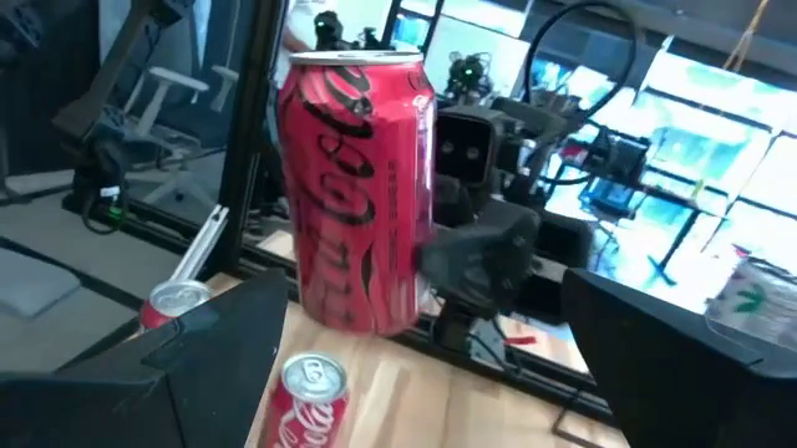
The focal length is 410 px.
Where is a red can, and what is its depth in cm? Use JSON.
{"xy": [355, 116], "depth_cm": 14.4}
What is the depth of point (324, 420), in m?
0.312
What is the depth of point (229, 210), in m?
0.579
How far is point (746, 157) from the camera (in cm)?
354.5
